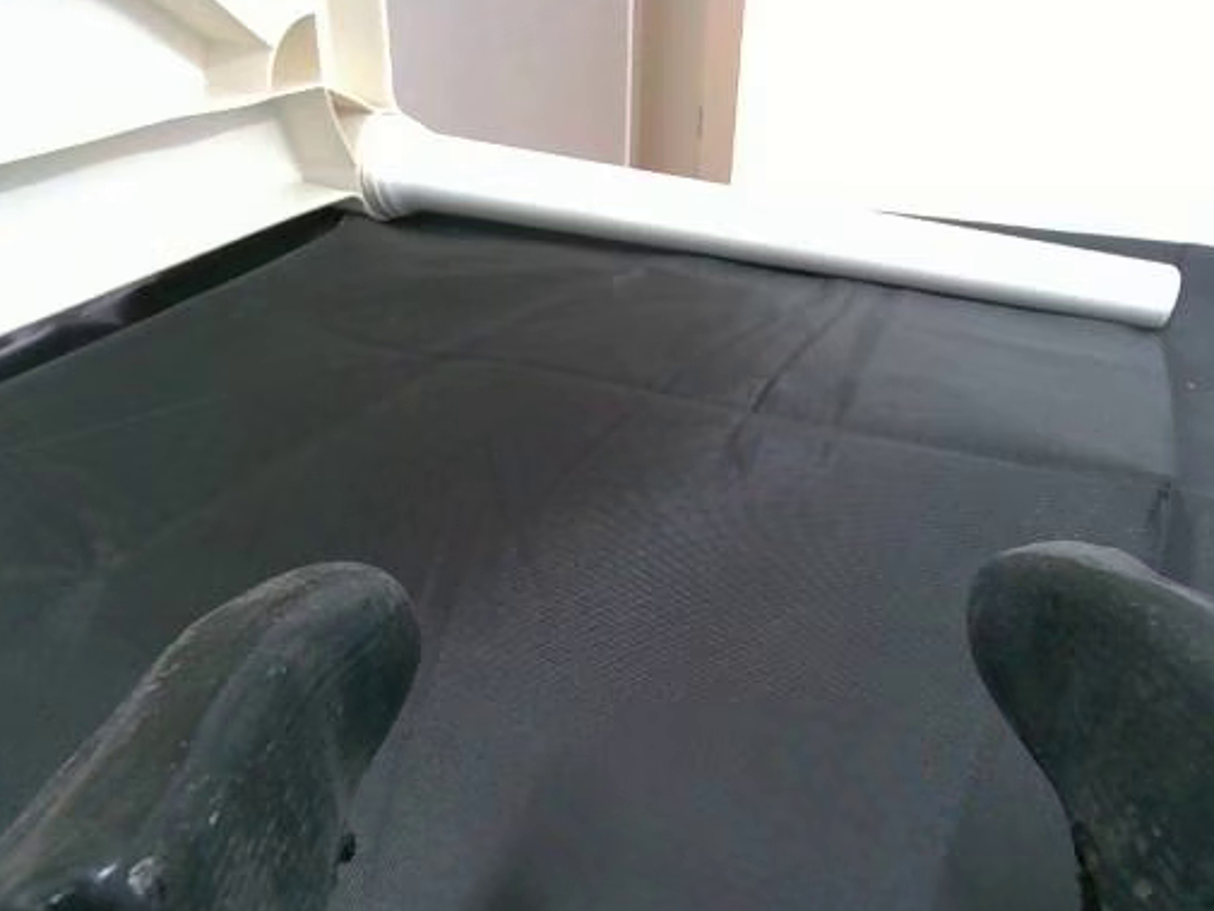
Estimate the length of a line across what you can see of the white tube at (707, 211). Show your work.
True size ≈ 37.2 cm
Edges: (359, 161), (1178, 279)
Apparent size = √((1178 − 359)² + (279 − 161)²) = 827 px
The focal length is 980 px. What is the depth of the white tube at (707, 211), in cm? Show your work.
Depth = focal length × true size ÷ apparent size = 980 × 37.2 ÷ 827 = 44.1 cm
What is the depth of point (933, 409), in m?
0.310
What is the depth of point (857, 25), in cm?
52.4
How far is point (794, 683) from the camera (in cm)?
18.9
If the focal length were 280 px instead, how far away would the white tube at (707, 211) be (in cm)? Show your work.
Depth = focal length × true size ÷ apparent size = 280 × 37.2 ÷ 827 = 12.6 cm
